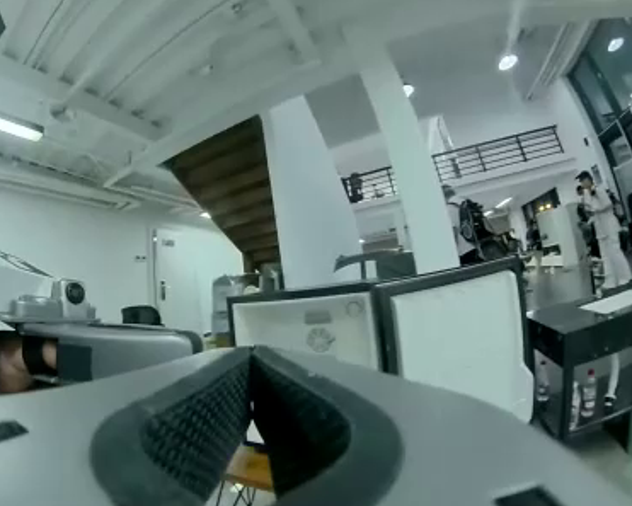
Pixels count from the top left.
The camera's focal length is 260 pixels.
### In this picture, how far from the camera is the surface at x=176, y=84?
5.5 feet

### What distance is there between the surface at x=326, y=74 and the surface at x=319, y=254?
5.1 feet

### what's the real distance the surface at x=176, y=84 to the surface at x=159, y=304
11.0 feet

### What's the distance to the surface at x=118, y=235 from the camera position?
10.2 feet

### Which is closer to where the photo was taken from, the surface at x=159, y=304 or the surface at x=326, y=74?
the surface at x=326, y=74

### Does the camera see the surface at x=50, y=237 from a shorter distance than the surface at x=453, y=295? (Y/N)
N

